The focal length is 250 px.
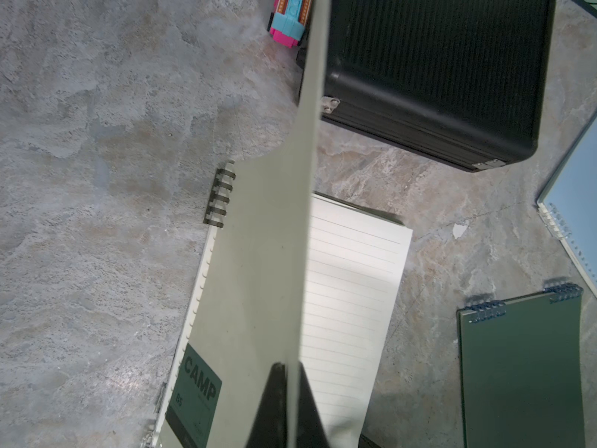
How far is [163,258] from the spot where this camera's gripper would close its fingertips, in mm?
145

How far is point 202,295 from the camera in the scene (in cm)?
20.1

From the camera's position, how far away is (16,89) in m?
0.170

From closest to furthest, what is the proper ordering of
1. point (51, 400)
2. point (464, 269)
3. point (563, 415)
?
1. point (51, 400)
2. point (464, 269)
3. point (563, 415)

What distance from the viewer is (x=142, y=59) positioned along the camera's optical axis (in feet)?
0.638

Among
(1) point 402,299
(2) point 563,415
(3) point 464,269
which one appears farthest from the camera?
(2) point 563,415

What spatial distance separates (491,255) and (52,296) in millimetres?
415

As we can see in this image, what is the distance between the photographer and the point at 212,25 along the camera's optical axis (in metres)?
0.210

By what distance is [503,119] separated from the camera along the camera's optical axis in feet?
0.706

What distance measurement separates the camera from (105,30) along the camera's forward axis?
0.187m

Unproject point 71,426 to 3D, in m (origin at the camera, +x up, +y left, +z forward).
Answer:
(-0.139, 0.167, 0.174)

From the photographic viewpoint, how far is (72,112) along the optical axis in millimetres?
179

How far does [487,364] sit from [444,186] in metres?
0.192

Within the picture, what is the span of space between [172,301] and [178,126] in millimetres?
132

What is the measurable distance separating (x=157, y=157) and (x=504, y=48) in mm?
295

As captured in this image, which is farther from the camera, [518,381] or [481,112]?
[518,381]

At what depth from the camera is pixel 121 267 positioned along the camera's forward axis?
0.185 metres

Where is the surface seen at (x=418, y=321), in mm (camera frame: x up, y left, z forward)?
(-95, -124, 265)

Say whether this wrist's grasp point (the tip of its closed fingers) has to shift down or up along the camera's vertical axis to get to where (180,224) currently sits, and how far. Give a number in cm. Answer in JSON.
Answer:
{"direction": "up", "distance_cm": 5.1}

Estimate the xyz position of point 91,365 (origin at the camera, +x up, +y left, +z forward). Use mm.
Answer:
(-99, 155, 178)

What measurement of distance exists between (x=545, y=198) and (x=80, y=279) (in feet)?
1.565

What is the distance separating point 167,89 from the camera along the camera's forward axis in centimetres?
19.9

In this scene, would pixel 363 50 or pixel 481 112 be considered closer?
pixel 363 50

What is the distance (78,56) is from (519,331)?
496 mm

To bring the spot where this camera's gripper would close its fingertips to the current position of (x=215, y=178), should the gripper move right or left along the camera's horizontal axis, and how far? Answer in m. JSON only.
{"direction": "left", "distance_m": 0.066}

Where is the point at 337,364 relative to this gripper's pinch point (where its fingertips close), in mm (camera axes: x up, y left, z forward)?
(-72, -40, 142)

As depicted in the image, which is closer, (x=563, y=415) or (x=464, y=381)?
(x=464, y=381)
